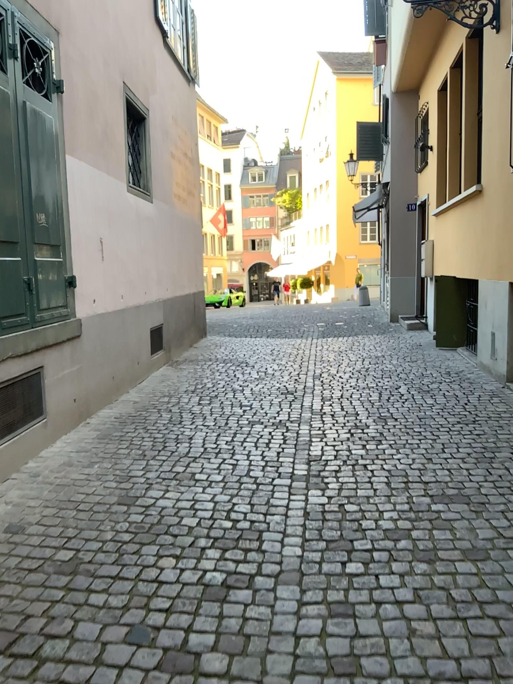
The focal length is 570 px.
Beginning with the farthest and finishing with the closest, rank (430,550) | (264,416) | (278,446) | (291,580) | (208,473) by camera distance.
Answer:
(264,416) > (278,446) > (208,473) > (430,550) > (291,580)

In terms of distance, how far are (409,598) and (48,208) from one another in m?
3.42

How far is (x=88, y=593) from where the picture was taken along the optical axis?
227cm

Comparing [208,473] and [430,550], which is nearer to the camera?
[430,550]

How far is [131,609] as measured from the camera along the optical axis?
7.10 feet

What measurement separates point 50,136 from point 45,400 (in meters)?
1.96

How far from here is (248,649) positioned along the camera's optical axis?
6.35 feet

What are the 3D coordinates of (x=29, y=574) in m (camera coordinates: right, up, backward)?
(-0.95, -1.01, -2.41)

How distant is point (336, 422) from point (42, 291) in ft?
8.13

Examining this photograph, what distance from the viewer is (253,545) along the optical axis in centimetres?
266

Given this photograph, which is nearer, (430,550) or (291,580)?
(291,580)

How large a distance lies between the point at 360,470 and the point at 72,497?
1.74 metres

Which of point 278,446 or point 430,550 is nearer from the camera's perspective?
point 430,550

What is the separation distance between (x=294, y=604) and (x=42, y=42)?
4.15m

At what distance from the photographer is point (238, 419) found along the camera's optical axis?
4.85 metres

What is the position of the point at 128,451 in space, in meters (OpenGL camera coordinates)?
(-0.90, -0.83, -4.02)

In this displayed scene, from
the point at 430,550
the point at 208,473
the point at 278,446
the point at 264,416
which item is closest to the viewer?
the point at 430,550

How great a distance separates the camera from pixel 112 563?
250 centimetres

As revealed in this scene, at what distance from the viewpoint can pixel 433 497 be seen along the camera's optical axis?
10.2 ft

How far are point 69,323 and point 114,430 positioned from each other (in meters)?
0.91

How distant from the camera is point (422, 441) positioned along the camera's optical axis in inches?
160

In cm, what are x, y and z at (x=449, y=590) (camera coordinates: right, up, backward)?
(75, -99, -221)

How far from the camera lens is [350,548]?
2.60m
